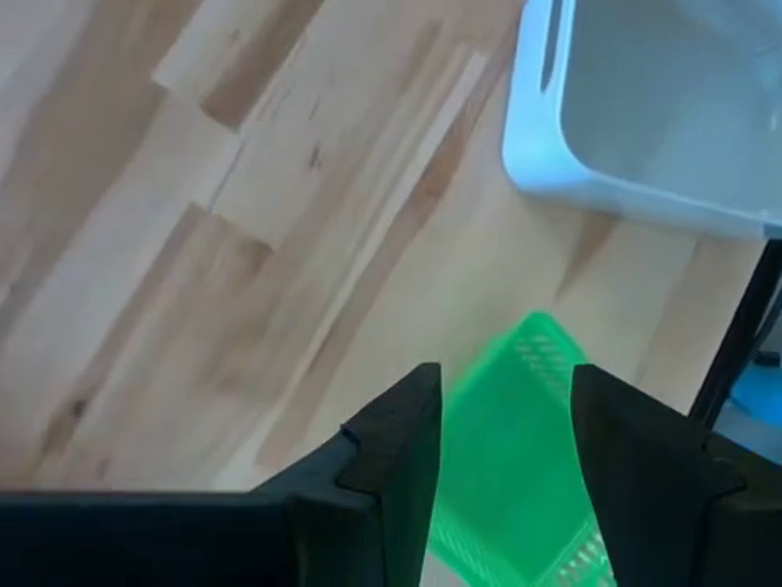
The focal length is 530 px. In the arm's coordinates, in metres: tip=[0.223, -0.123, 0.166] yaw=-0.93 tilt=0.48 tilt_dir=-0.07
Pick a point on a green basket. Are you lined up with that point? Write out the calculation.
Green basket: pixel (514, 537)
Going straight down, the gripper lands at: (375, 337)
Offset right in the picture ≈ 0.080 m
Offset up in the picture ≈ -0.120 m
Picture right, in the arm's axes = (cos(yaw), sin(yaw)) = (cos(-0.93), sin(-0.93)) = (0.598, -0.802)
Picture up, in the arm's axes = (-sin(yaw), cos(yaw)) = (0.802, 0.598)
Move = offset right × picture right + offset up × picture up = 0.080 × (0.598, -0.802) + (-0.120) × (0.802, 0.598) = (-0.048, -0.136) m
Goal = tip + move = (0.223, -0.123) + (-0.048, -0.136) = (0.175, -0.259) m
Distance to move = √((-0.048)² + (-0.136)²) = 0.144 m
Lined up (within 0.02 m)? 0.144 ≥ 0.02, so no
